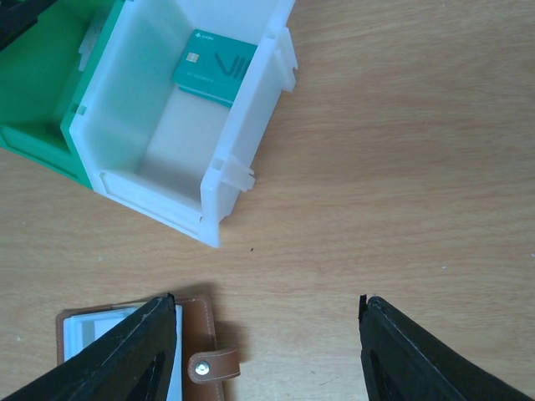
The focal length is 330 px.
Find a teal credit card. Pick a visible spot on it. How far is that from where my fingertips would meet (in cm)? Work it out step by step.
Where the fingertips would meet: at (267, 314), depth ≈ 9.5 cm
Teal credit card: at (214, 63), depth ≈ 28.5 cm
Forward = object depth - fingertip depth = 28.5 - 9.5 = 19.0 cm
Right of the fingertips ≈ -4.5 cm
Down from the fingertips ≈ -15.1 cm
Total distance = √(forward² + right² + down²) = √(19.0² + (-4.5)² + (-15.1)²) = 24.7 cm
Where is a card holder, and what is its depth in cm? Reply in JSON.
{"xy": [199, 344], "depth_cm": 24.9}
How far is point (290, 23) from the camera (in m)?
0.291
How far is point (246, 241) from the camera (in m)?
0.272
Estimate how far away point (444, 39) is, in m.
0.258
